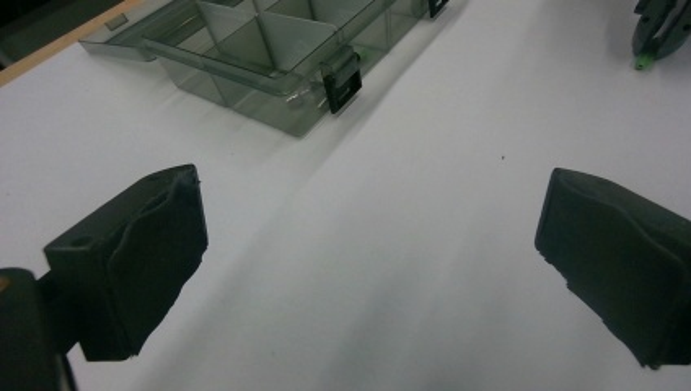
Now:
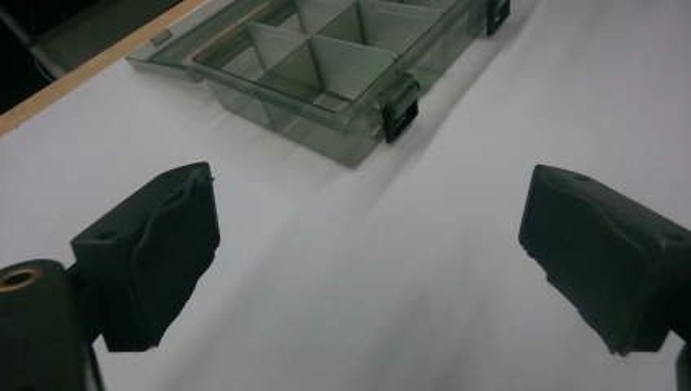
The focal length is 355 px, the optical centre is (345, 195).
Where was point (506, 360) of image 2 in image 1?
[429, 296]
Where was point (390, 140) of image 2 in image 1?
[334, 111]
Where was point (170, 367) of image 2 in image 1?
hidden
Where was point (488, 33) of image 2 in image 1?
[430, 15]
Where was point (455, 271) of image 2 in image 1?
[389, 223]
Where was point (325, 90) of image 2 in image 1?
[276, 66]
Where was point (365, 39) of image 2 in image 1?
[315, 18]
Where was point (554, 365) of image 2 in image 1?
[471, 297]
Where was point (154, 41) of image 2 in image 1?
[109, 26]
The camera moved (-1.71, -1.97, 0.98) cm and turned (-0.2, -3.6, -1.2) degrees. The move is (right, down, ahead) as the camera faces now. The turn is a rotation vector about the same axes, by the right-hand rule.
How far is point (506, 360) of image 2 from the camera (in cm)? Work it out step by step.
Same point in image 1: (429, 296)
Lens distortion: small
With the camera's turn undone = (429, 296) rotated by (0.2, 3.6, 1.2) degrees = (451, 298)
Shift in y = 298 − 360 = -62 px
Pixels from centre = 298 − 195 = 103 px
Depth = (focal length × move down − pixels from centre × move ahead) ÷ shift = (355 × (-1.97) − 103 × 0.98) ÷ (-62) = (-699.35 − 100.94) ÷ (-62) = -800.29 ÷ (-62) = 12.9 cm
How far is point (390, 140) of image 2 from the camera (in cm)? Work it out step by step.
Same point in image 1: (334, 111)
Lens distortion: small
With the camera's turn undone = (334, 111) rotated by (0.2, 3.6, 1.2) degrees = (358, 110)
Shift in x = 358 − 390 = -32 px
Pixels from centre = 358 − 345 = 13 px
Depth = (focal length × move right − pixels from centre × move ahead) ÷ shift = (355 × (-1.71) − 13 × 0.98) ÷ (-32) = (-607.05 − 12.74) ÷ (-32) = -619.79 ÷ (-32) = 19.4 cm
